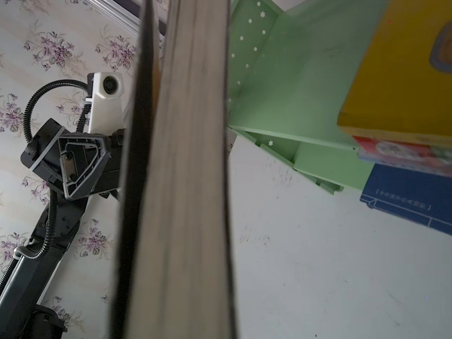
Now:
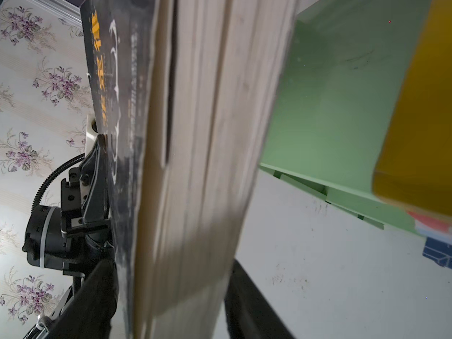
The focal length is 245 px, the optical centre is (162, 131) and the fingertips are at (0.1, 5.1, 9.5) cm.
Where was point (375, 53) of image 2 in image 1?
[345, 45]
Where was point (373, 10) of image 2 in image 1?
[347, 14]
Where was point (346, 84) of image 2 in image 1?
[319, 70]
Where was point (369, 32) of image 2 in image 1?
[342, 30]
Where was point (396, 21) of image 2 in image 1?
[361, 24]
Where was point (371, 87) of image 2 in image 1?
[338, 71]
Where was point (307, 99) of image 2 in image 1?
[289, 79]
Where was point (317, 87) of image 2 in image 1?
[298, 71]
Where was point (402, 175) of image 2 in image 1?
[357, 112]
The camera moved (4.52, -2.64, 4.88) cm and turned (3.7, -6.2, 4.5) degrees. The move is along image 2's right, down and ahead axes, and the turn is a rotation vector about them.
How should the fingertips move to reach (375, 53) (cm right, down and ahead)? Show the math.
Same point in image 1: (345, 45)
Lens distortion: small, but non-square pixels can throw off triangulation
Depth by eye ≈ 18.5 cm
Right of the camera ≈ 16.1 cm
Down from the camera ≈ -5.5 cm
From the fingertips = (right, down, depth) − fingertips = (16.1, -5.5, 18.5) − (0.1, 5.1, 9.5) = (16.0, -10.6, 9.0) cm
Would closing now pinch that exact spot? no
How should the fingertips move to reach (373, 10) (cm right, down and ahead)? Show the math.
Same point in image 1: (347, 14)
Lens distortion: small
Without the rotation = (347, 14) rotated by (-3.7, 6.2, -4.5) degrees = (375, 7)
Disparity in y = 7 − 10 = -3 px, too small to triangulate
Depth by eye ≈ 20.5 cm
Right of the camera ≈ 17.7 cm
Down from the camera ≈ -9.5 cm
From the fingertips = (right, down, depth) − fingertips = (17.7, -9.5, 20.5) − (0.1, 5.1, 9.5) = (17.6, -14.6, 11.0) cm
Would closing now pinch that exact spot? no
